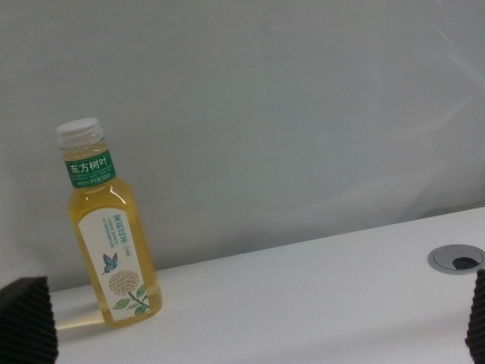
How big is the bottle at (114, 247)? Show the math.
Real size ≈ 21.2 cm
Edges: (74, 120), (137, 320)
Apparent size = √((137 - 74)² + (320 - 120)²) = 210 px
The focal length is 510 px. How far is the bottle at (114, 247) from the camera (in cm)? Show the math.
Distance = focal length × real size / apparent size = 510 × 21.2 / 210 = 51.5 cm
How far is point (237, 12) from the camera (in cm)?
54.9
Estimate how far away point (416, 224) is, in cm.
61.7
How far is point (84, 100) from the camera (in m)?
0.568
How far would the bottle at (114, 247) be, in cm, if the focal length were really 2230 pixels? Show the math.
Distance = focal length × real size / apparent size = 2230 × 21.2 / 210 = 225.1 cm
